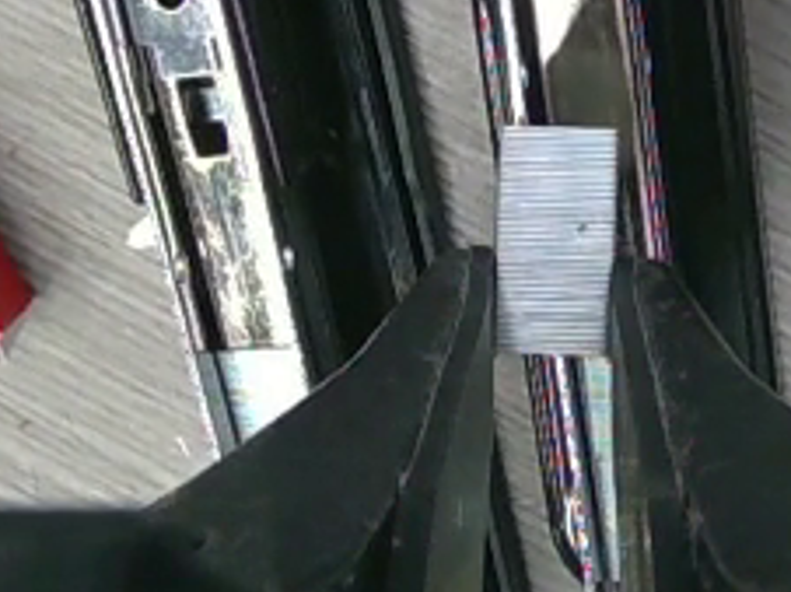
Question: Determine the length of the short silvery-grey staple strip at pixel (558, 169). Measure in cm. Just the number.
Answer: 2.3

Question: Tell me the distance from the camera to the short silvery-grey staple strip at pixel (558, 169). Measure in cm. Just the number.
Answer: 14.3

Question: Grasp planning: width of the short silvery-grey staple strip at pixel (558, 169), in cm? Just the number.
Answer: 1.2

